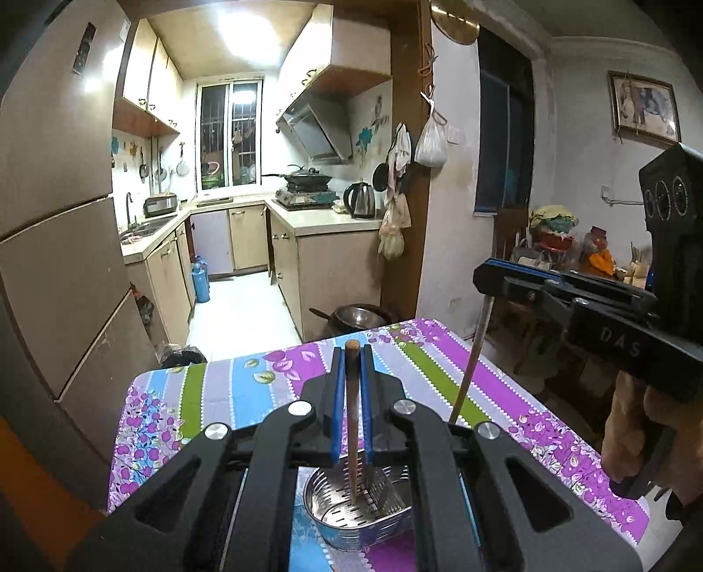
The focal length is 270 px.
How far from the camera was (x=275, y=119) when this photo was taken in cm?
254.2

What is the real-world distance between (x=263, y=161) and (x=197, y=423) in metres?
3.064

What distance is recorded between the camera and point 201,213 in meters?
2.285

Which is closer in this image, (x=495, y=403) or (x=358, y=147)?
(x=495, y=403)

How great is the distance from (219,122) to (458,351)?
3256mm

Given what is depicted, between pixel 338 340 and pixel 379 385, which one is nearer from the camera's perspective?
pixel 379 385

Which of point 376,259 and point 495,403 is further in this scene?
point 376,259

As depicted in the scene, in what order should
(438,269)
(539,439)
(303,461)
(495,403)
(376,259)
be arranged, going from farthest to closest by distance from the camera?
(376,259)
(438,269)
(495,403)
(539,439)
(303,461)

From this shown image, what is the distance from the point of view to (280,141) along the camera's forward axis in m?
2.661

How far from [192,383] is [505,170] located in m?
1.981

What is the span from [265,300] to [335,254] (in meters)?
1.090

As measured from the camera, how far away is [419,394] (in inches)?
17.80

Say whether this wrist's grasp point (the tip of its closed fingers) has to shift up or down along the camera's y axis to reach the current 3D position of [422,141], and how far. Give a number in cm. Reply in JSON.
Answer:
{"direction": "up", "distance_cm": 69.5}

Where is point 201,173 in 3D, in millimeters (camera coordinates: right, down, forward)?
(-1743, -1357, 2552)

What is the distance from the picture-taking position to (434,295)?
1482 mm

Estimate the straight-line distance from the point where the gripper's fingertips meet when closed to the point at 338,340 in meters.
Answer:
0.486

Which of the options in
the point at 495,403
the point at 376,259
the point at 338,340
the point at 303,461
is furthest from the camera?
the point at 376,259

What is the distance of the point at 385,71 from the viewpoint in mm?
1103

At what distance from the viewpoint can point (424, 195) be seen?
1.192 metres

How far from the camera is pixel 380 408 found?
0.255 feet

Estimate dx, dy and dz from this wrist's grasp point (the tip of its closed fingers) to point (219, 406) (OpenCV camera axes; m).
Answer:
(-0.237, 0.170, 0.277)

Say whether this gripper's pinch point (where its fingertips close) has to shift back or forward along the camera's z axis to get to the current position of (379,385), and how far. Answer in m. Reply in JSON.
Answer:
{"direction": "back", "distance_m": 0.043}

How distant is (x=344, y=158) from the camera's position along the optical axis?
178.9cm

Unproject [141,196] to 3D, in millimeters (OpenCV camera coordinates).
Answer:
(-2069, -921, 1913)

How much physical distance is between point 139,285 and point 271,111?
2484 mm

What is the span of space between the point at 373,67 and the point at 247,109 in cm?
211.4

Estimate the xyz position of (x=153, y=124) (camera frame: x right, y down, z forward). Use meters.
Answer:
(-1.661, -1.386, 1.453)
